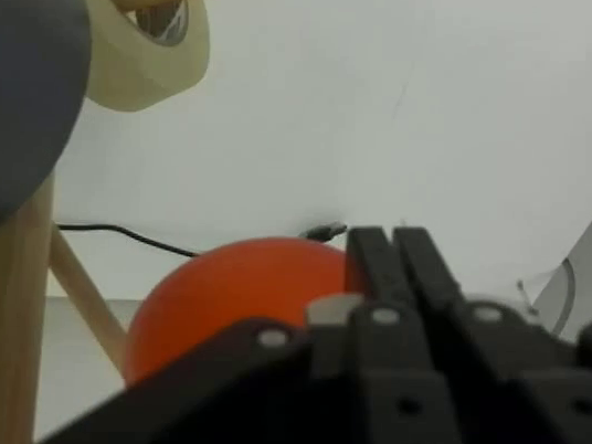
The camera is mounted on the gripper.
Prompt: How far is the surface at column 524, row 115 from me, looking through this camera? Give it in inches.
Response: About 20.9 inches

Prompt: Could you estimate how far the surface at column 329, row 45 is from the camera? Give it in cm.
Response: About 47.1 centimetres

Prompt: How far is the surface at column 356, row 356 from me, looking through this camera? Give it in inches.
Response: About 4.6 inches

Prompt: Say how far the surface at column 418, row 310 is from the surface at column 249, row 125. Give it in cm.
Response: About 38.3 centimetres

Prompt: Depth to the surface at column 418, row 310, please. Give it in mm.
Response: About 139 millimetres

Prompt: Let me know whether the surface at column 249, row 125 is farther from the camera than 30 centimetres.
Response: Yes

